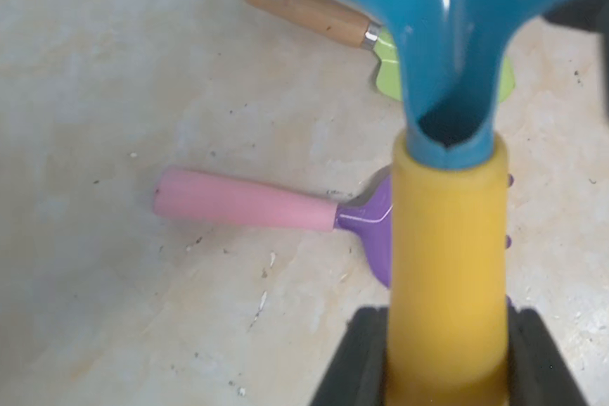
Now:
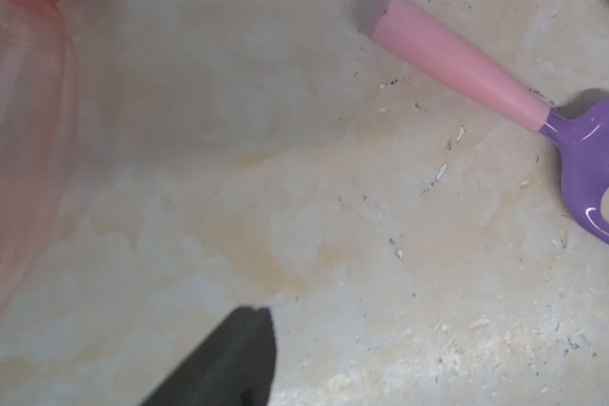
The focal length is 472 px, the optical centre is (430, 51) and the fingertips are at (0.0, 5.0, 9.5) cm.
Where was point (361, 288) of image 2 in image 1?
out of view
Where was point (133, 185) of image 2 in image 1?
out of view
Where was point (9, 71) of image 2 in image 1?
out of view
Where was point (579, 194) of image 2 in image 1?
[391, 266]
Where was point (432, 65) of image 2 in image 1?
[219, 215]
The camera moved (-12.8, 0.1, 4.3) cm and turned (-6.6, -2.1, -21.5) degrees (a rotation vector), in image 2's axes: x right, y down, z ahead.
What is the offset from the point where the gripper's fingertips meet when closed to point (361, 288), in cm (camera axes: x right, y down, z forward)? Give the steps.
In image 1: out of view, so can't triangulate
Estimated depth ≈ 22.6 cm
Right of the camera ≈ -3.4 cm
Down from the camera ≈ 10.6 cm
Offset = (right, down, depth) − fingertips = (-3.4, 10.6, 22.6) − (0.0, 5.0, 9.5) = (-3.4, 5.6, 13.1) cm
If I closed now, would that point be between the fingertips? no
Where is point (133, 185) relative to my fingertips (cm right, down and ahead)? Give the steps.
In image 1: out of view, so can't triangulate
Estimated depth ≈ 21.1 cm
Right of the camera ≈ -13.3 cm
Down from the camera ≈ 5.6 cm
Offset = (right, down, depth) − fingertips = (-13.3, 5.6, 21.1) − (0.0, 5.0, 9.5) = (-13.3, 0.6, 11.6) cm
If I closed now, would that point be between the fingertips? no
